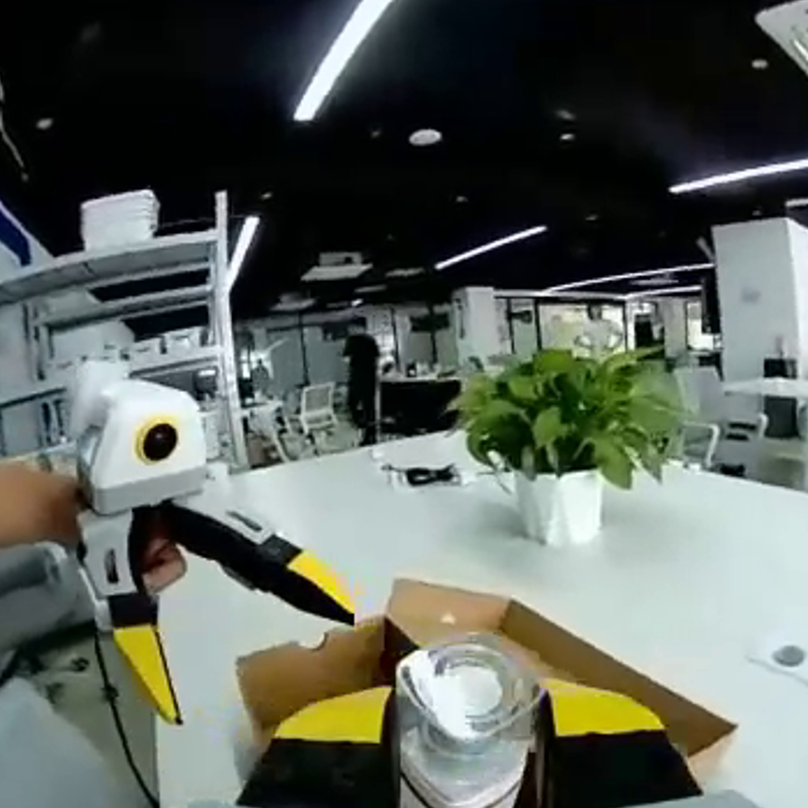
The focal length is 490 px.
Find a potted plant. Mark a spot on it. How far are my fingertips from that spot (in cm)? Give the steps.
Where the fingertips would meet: pixel (508, 674), depth ~ 12.8 cm
Potted plant: pixel (566, 420), depth ~ 72.9 cm
Ahead = object depth - fingertip depth = 72.9 - 12.8 = 60.1 cm
Right of the fingertips ~ 13.7 cm
Down from the fingertips ~ -13.9 cm
Total distance = sqrt(ahead**2 + right**2 + down**2) = sqrt(60.1**2 + 13.7**2 + (-13.9)**2) = 63.2 cm
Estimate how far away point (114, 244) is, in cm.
176.6
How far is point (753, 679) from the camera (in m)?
0.403
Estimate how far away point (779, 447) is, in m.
3.361
